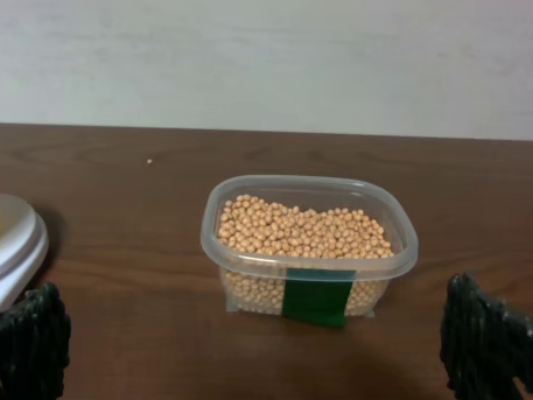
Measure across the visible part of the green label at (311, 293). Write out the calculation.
Physical size ~ 4.5 cm
Edges: (285, 289), (346, 299)
Size in pixels = sqrt((346 - 285)**2 + (299 - 289)**2) = 62 px
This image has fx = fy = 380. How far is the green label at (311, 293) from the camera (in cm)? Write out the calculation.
Distance = focal length * physical size / size in pixels = 380 * 4.5 / 62 = 27.6 cm
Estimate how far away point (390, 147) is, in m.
0.572
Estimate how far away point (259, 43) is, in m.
0.557
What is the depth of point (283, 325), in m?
0.292
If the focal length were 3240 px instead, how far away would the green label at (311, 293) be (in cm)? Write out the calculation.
Distance = focal length * physical size / size in pixels = 3240 * 4.5 / 62 = 235.2 cm
